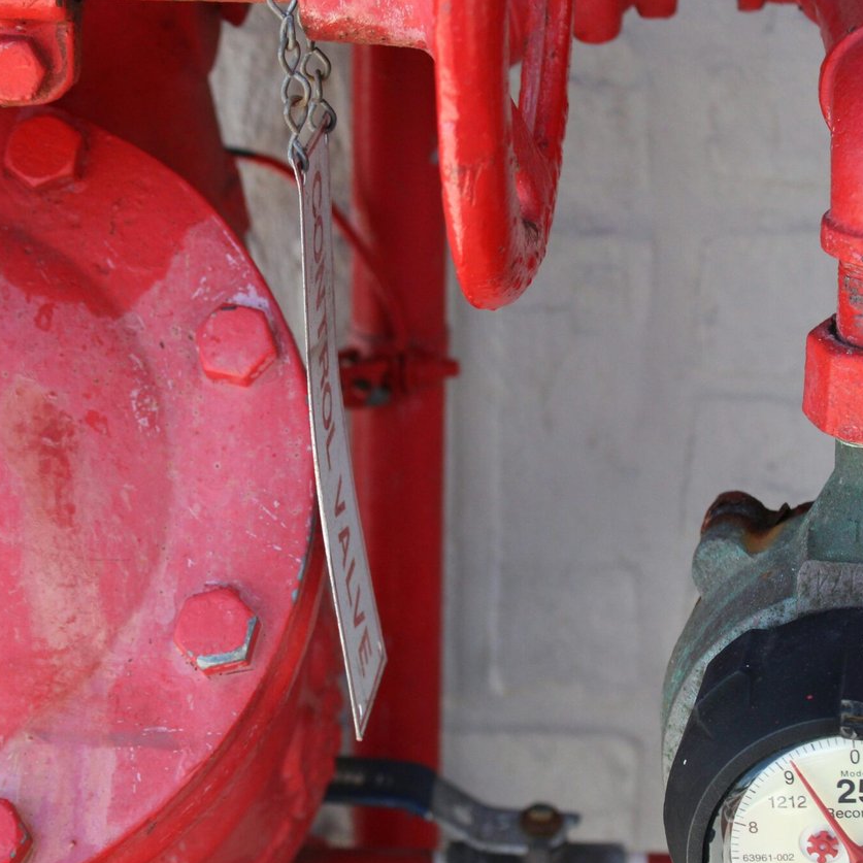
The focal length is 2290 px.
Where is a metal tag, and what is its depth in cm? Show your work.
Position in the image: (334, 444)
Endpoints: (319, 133), (363, 732)
Apparent span = sqrt((363 - 319)^2 + (732 - 133)^2) = 601 px
Actual span: about 14.2 cm
Depth = focal length * actual span / apparent span = 2290 * 14.2 / 601 = 54.1 cm
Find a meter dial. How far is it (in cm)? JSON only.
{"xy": [855, 859], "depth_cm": 56.3}
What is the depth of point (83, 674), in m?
0.562
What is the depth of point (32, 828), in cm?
54.9
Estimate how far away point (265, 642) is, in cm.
55.9
